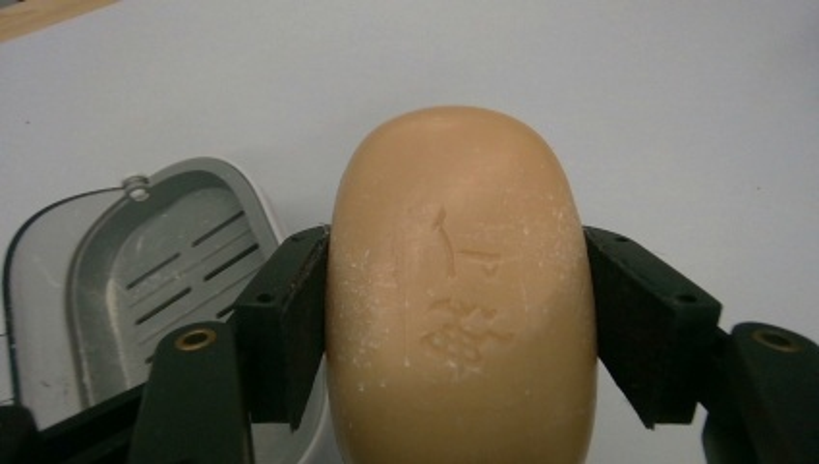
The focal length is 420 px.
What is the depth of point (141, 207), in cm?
16.8
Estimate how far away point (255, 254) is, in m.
0.158
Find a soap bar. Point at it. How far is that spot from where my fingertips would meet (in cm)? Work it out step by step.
Where the fingertips would meet: at (445, 260), depth: about 11.4 cm
Soap bar: at (462, 348), depth: about 7.2 cm
Forward = object depth - fingertip depth = 7.2 - 11.4 = -4.2 cm
Right of the fingertips: about -0.1 cm
Down from the fingertips: about 1.3 cm
Distance = sqrt(forward^2 + right^2 + down^2) = sqrt((-4.2)^2 + (-0.1)^2 + 1.3^2) = 4.4 cm
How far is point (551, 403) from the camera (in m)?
0.073
